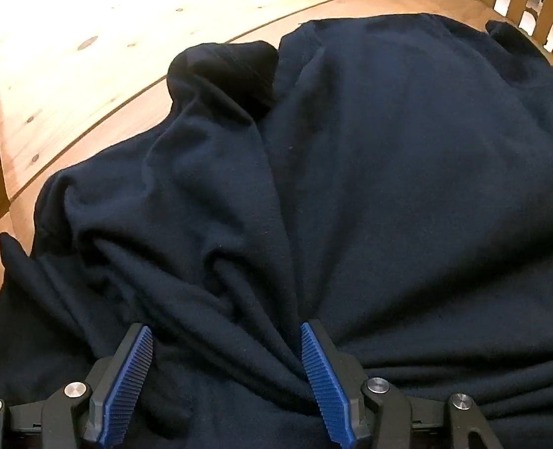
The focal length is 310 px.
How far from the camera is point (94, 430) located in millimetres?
52

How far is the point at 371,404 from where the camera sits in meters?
0.069

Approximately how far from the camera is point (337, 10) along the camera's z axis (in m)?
0.355

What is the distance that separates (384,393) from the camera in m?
0.071

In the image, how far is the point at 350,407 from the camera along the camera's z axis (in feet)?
0.222

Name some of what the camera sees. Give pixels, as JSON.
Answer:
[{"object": "dark navy sweatshirt", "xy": [402, 188]}, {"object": "wooden table", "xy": [140, 35]}]

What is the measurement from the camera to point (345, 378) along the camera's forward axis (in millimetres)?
79

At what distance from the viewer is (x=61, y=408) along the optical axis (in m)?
0.052

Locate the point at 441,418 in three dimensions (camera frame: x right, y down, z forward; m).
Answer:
(0.050, 0.052, 0.064)

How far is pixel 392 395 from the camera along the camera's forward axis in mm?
70
